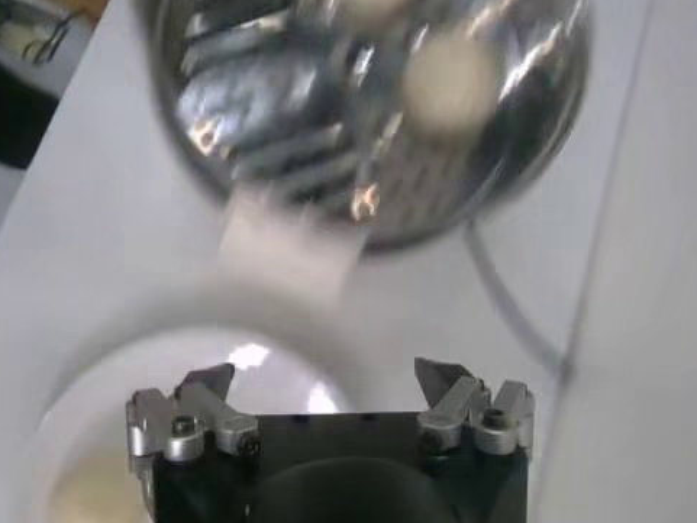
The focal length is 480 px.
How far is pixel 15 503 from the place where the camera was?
375mm

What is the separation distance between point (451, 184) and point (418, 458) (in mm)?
251

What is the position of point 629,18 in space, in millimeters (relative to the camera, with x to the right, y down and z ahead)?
(362, -314, 645)

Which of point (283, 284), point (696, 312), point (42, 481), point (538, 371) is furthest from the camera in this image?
point (696, 312)

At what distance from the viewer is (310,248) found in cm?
28.7

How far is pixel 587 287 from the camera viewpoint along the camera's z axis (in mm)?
567

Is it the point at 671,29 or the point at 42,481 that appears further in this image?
the point at 671,29

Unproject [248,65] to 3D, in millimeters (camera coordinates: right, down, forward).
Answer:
(-74, -144, 348)

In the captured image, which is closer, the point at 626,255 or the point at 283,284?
the point at 283,284

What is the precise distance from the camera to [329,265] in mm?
290

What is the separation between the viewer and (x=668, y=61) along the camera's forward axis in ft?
2.078

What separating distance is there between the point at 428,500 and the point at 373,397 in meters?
0.370

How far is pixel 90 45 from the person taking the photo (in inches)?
18.30

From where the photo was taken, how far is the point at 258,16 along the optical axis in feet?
1.163

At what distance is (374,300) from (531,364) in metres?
0.190

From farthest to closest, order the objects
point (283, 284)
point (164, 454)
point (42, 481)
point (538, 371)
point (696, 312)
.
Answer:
1. point (696, 312)
2. point (538, 371)
3. point (42, 481)
4. point (283, 284)
5. point (164, 454)

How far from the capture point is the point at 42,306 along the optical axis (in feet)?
1.385

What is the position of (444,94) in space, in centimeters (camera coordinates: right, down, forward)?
(6.9, -12.1, 35.4)

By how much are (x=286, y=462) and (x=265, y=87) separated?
0.923ft

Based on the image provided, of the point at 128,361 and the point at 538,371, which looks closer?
the point at 128,361

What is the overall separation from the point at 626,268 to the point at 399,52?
399mm

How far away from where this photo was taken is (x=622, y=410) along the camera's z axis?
0.555 metres

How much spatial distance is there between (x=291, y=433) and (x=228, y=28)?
0.307m
